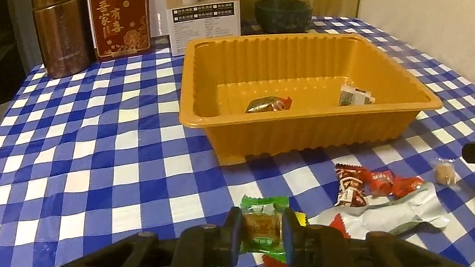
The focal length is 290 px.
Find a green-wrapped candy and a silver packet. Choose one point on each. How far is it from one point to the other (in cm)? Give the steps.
Green-wrapped candy: pixel (261, 226), depth ≈ 13.8 cm
Silver packet: pixel (389, 220), depth ≈ 20.6 cm
Gap across the image ≈ 10.3 cm
Depth gap = 20.6 - 13.8 = 6.8 cm
Distance = √(gap across the image² + depth gap²) = √(10.3² + 6.8²) = 12.3 cm
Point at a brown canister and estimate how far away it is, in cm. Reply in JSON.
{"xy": [60, 21], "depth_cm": 36.9}
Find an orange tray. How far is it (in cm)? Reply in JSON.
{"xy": [347, 128], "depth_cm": 27.8}
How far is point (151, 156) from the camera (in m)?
0.285
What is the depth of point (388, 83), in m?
0.346
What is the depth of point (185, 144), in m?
0.303
